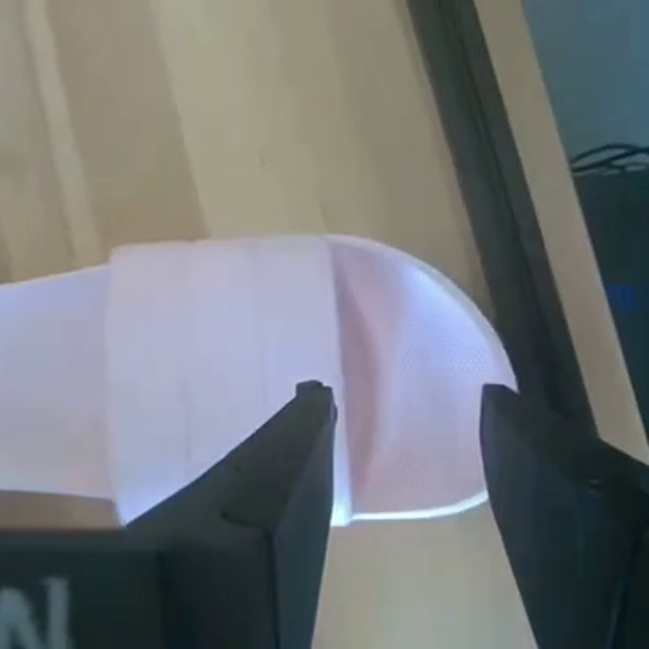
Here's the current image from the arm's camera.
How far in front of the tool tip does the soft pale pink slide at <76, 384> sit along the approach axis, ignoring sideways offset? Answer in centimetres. 10.6 centimetres
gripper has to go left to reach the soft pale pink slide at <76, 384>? Yes
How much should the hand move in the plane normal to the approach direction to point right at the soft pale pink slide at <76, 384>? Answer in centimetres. Left 11.1 centimetres and down 4.5 centimetres
